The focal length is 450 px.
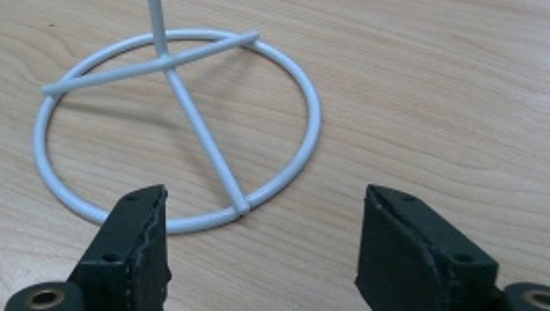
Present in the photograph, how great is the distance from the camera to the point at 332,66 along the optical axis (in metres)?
0.244

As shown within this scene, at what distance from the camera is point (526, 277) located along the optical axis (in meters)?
0.164

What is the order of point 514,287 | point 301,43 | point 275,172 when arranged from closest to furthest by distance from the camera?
1. point 514,287
2. point 275,172
3. point 301,43

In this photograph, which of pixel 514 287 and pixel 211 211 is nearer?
pixel 514 287

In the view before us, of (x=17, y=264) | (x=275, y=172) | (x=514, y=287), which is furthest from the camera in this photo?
(x=275, y=172)

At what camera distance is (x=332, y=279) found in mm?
160

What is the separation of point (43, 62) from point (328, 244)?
0.187 m

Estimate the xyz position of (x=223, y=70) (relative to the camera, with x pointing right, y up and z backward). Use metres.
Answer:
(-0.028, 0.045, -0.239)

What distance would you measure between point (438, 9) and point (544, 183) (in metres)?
0.133

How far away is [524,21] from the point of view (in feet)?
0.908

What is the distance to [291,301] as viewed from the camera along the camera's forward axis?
0.502ft

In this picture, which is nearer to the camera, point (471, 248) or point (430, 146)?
point (471, 248)

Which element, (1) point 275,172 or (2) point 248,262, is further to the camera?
(1) point 275,172

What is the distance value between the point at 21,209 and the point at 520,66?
9.90 inches

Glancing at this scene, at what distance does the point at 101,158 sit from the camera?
0.640 feet

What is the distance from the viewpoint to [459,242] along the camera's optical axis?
3.13 inches

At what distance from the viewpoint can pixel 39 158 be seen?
0.188 metres

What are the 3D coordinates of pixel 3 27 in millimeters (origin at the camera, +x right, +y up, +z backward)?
(-168, 80, -264)

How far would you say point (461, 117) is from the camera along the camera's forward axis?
219 millimetres

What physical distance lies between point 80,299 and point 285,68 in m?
0.193

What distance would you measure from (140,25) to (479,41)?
0.634 feet

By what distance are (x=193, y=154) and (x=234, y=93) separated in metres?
0.045

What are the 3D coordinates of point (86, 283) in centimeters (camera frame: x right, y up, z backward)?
(-3.0, -2.0, -6.6)
